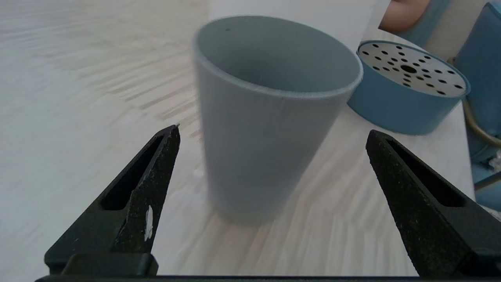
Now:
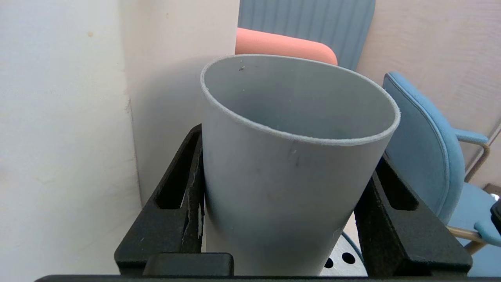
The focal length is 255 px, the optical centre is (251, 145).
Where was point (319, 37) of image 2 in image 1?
out of view
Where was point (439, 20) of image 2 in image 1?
out of view
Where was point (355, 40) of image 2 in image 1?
out of view
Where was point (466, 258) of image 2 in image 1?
on the gripper
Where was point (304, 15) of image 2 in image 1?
out of view
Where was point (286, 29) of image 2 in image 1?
out of view
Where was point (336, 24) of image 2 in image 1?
out of view
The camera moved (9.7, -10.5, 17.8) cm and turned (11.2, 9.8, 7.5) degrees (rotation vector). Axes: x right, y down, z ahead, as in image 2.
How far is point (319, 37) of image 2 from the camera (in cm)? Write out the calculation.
In image 1: out of view, so can't triangulate
Estimated depth ≈ 116.7 cm
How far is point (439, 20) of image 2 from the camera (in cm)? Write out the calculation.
In image 1: out of view, so can't triangulate
Estimated depth ≈ 96.9 cm
